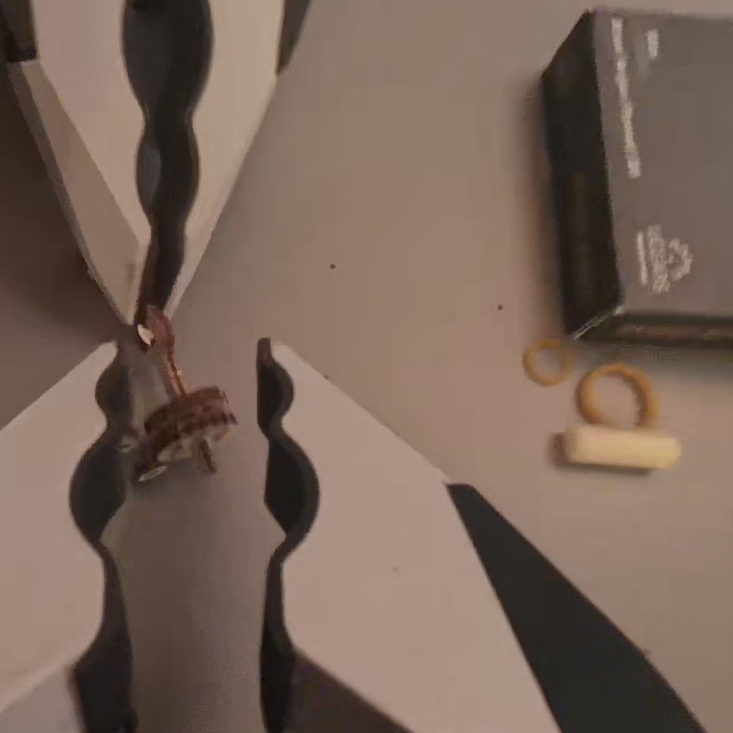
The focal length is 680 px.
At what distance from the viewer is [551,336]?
0.694 feet

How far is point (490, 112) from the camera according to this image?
9.13 inches

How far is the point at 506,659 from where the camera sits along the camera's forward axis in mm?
74

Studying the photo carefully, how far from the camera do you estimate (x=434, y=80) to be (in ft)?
0.757

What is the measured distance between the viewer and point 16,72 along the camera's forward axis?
0.129m

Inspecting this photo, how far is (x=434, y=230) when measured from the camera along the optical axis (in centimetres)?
21.3

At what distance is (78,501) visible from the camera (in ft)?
0.276

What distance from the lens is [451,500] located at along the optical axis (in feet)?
0.316

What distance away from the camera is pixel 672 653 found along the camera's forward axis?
7.50 inches
